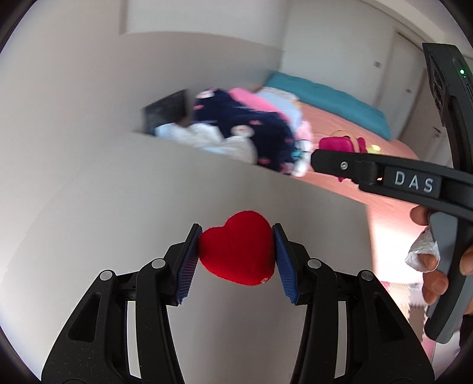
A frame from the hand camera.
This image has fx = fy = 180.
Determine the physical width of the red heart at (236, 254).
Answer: About 44 millimetres across.
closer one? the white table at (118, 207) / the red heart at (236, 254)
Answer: The red heart is nearer.
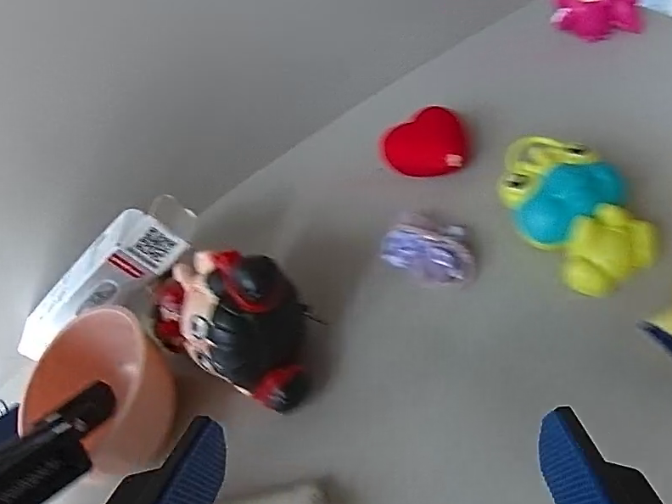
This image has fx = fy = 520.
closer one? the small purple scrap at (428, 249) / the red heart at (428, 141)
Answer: The small purple scrap is nearer.
